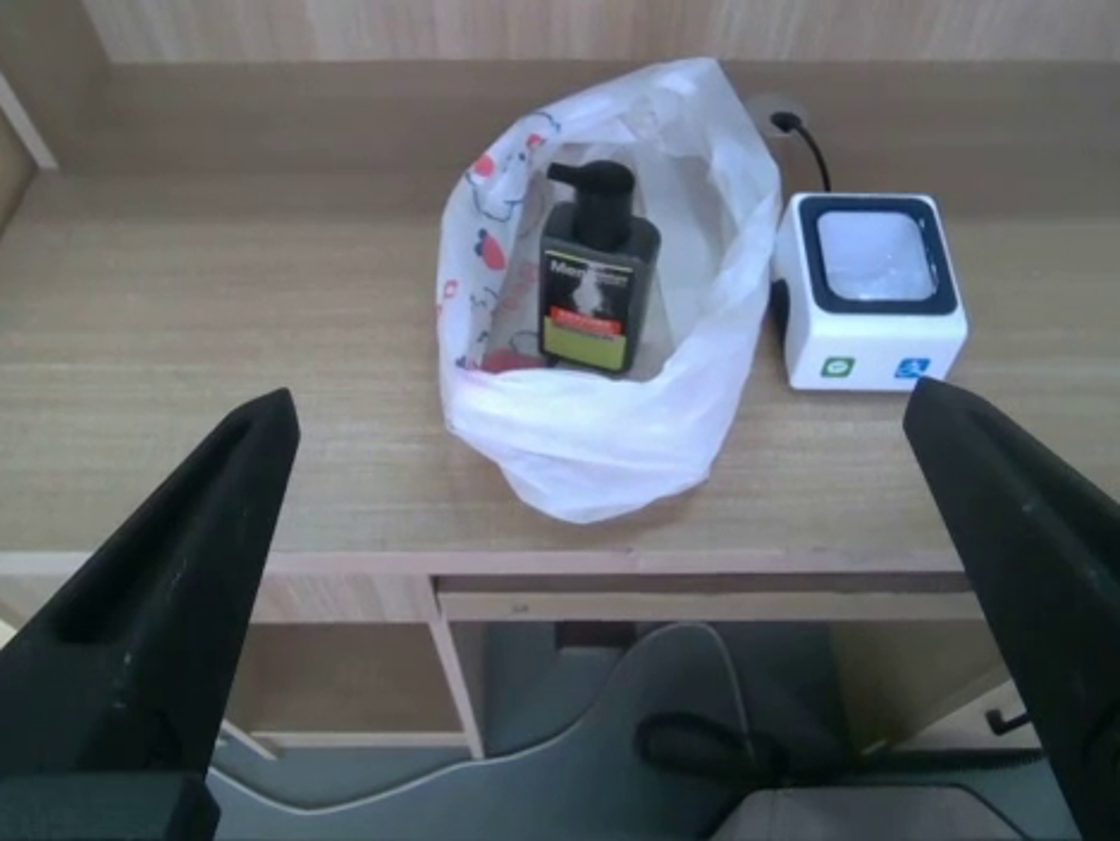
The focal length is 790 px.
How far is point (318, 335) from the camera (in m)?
0.501
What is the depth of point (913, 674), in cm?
87.7
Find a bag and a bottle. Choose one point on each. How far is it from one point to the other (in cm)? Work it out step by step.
Bag: at (602, 443), depth ≈ 38.1 cm
Bottle: at (602, 242), depth ≈ 40.5 cm
Gap in the image plane ≈ 10.3 cm
Depth gap = 40.5 − 38.1 = 2.4 cm
Distance = √(gap in the image plane² + depth gap²) = √(10.3² + 2.4²) = 10.6 cm
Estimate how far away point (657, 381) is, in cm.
36.9
